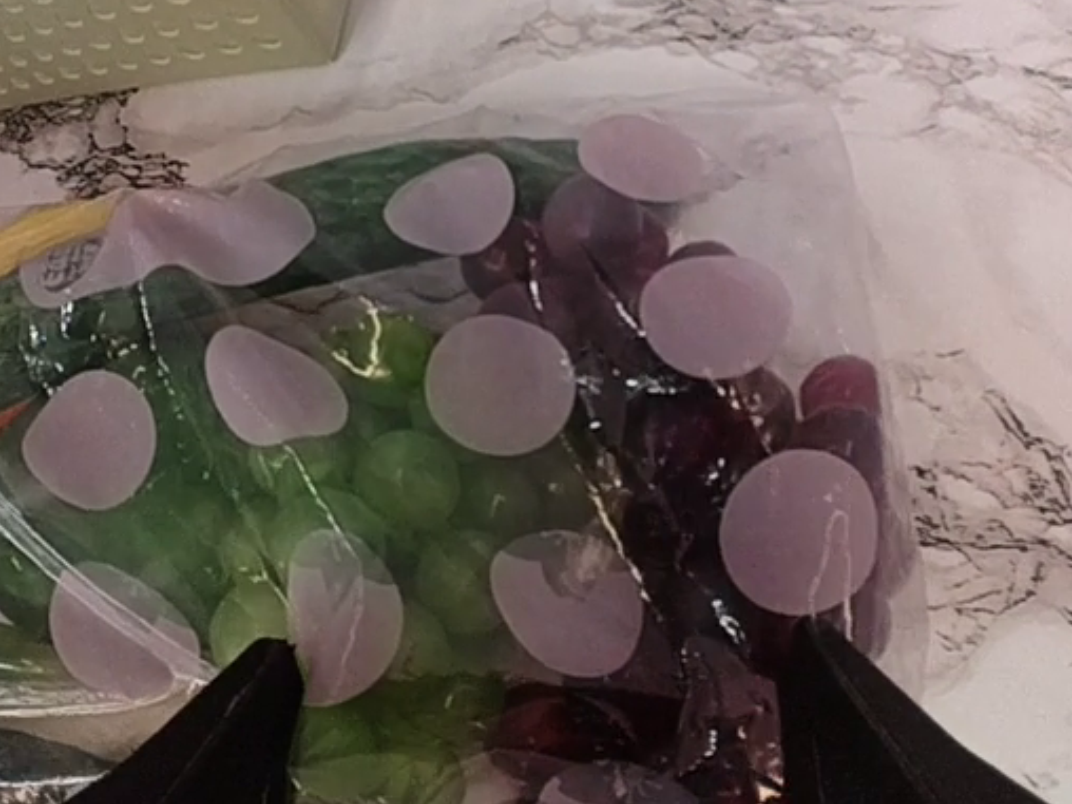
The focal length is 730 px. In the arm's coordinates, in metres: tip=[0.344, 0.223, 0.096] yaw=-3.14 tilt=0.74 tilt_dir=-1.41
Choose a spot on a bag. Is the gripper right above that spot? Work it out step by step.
Bag: at (490, 408)
Spot straight below the gripper: (545, 671)
Gap right in the picture ≈ -0.009 m
Gap up in the picture ≈ 0.040 m
Picture right, in the arm's axes = (cos(yaw), sin(yaw)) = (cos(-3.14), sin(-3.14)) = (-1.000, -0.002)
Picture up, in the arm's axes = (-sin(yaw), cos(yaw)) = (0.002, -1.000)
Move = gap right × picture right + gap up × picture up = -0.009 × (-1.000, -0.002) + 0.040 × (0.002, -1.000) = (0.009, -0.040) m
Target = tip + move = (0.344, 0.223) + (0.009, -0.040) = (0.353, 0.183) m
Distance to move = √(0.009² + (-0.040)²) = 0.041 m
Lined up (within 0.02 m)? 0.041 ≥ 0.02, so no
